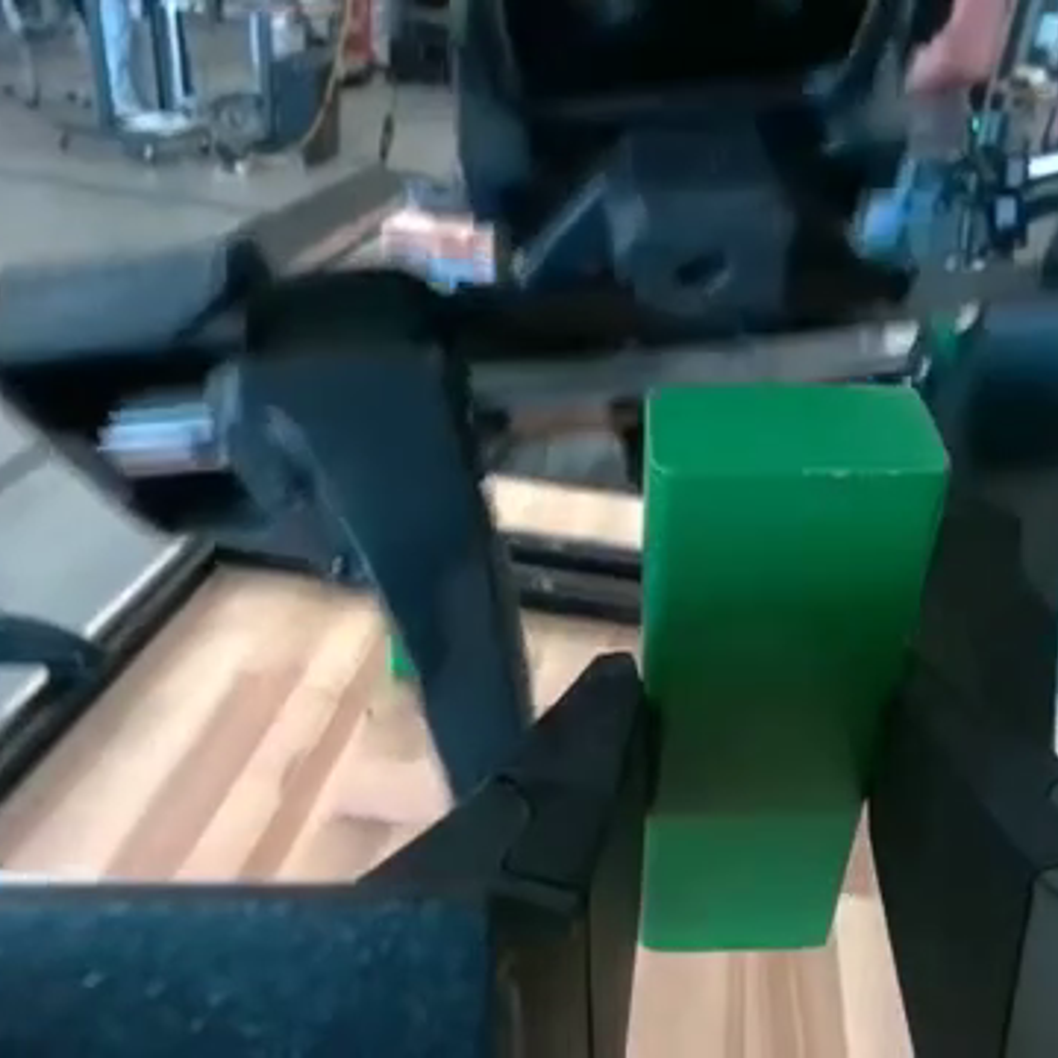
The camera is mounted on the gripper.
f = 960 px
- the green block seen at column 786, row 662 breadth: 2.5 centimeters.
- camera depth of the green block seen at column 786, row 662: 9.1 centimeters.
